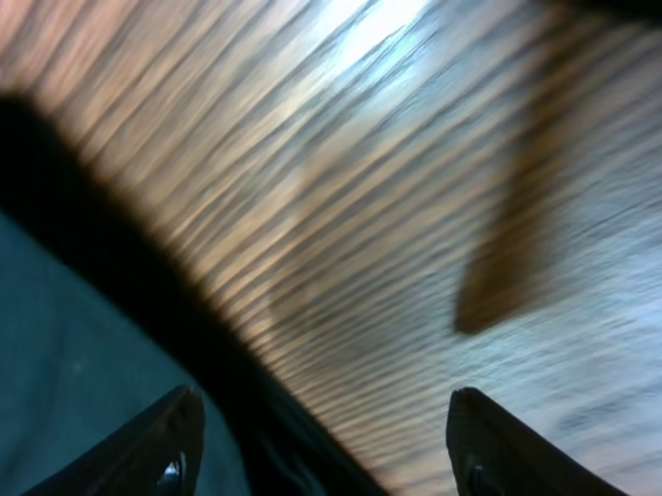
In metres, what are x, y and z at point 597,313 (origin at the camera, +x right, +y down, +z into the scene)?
(0.057, 0.014, 0.095)

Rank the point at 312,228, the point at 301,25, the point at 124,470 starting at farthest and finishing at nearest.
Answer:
the point at 312,228, the point at 301,25, the point at 124,470

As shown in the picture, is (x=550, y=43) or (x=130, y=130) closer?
(x=550, y=43)

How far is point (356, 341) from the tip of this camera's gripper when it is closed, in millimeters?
27

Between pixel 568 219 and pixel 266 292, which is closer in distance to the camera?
pixel 568 219

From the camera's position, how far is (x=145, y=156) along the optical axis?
111mm

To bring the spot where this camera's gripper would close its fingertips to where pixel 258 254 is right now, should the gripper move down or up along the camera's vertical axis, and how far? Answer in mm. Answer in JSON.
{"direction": "up", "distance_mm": 33}

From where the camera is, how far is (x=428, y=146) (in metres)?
0.09

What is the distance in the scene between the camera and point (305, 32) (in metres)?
0.09

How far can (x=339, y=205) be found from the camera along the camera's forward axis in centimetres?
10.2

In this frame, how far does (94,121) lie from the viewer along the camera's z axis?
11.1cm

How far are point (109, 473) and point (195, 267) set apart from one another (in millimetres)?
70

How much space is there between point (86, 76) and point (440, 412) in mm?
124

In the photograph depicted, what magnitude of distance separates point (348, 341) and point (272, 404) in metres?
0.04

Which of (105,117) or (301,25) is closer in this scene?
(301,25)

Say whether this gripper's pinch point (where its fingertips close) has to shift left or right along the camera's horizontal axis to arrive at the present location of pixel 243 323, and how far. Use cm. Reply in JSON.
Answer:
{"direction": "left", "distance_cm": 2.3}

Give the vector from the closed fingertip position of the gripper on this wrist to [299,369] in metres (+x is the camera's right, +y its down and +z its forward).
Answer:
(-0.007, 0.001, 0.035)

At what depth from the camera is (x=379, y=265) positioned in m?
0.11

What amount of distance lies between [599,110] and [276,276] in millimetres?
79

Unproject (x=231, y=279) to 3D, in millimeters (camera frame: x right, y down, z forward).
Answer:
(-27, 8, 122)

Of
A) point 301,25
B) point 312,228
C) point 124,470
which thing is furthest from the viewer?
point 312,228

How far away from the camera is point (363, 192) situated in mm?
98

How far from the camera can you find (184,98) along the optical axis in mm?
101

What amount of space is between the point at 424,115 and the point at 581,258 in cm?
4.3

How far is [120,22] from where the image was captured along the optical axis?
0.10 m

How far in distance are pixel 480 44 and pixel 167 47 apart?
0.07 meters

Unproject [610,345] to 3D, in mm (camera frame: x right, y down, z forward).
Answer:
(61, 21, 98)
